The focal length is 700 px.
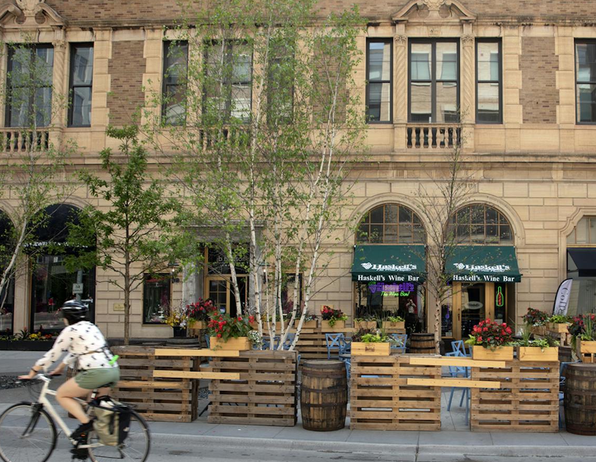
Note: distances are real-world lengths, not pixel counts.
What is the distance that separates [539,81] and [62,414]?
15.7 metres

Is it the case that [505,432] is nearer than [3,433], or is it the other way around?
[3,433]

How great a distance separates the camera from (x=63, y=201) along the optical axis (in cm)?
1888

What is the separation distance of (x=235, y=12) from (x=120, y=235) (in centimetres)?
935

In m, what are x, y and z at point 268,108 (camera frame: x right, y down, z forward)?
(-0.51, -2.09, 11.98)

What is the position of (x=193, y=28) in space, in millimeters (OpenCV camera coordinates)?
(-2810, -5437, 18952)

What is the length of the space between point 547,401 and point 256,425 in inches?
159

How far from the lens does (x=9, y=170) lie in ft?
49.8

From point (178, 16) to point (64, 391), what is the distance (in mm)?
15429

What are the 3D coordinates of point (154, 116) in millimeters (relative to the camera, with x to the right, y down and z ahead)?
(-2796, -2234, 13743)

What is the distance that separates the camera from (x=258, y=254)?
1204 cm

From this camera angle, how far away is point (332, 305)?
19.6 metres

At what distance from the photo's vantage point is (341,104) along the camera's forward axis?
13199 mm

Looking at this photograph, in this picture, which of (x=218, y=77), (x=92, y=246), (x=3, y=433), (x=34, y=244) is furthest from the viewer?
(x=34, y=244)

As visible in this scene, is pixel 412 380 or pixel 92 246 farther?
pixel 92 246

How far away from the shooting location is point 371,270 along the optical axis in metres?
18.8

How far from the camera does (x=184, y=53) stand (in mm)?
20419

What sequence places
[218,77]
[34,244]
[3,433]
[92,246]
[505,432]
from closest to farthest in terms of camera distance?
[3,433] → [505,432] → [218,77] → [92,246] → [34,244]

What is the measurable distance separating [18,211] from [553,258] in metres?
13.9

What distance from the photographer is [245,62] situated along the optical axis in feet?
42.3

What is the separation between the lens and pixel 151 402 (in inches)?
397

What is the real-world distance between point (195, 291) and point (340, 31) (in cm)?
1056

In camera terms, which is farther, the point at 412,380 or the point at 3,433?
the point at 412,380
